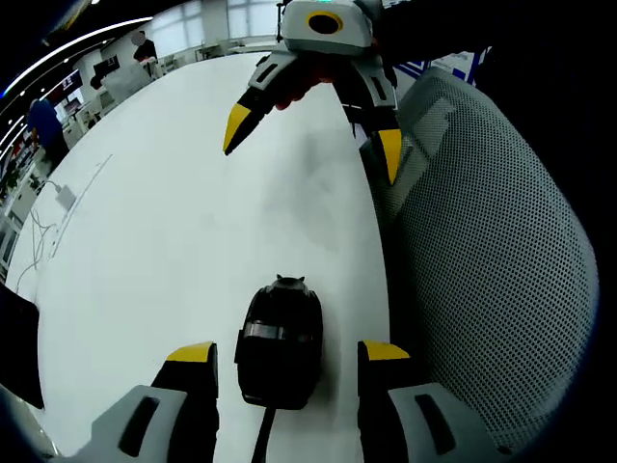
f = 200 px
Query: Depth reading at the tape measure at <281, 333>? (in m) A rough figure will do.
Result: 0.09 m
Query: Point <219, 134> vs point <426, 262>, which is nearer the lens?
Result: Point <426, 262>
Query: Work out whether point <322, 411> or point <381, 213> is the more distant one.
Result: Point <381, 213>
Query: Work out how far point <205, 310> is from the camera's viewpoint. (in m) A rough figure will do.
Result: 0.18 m
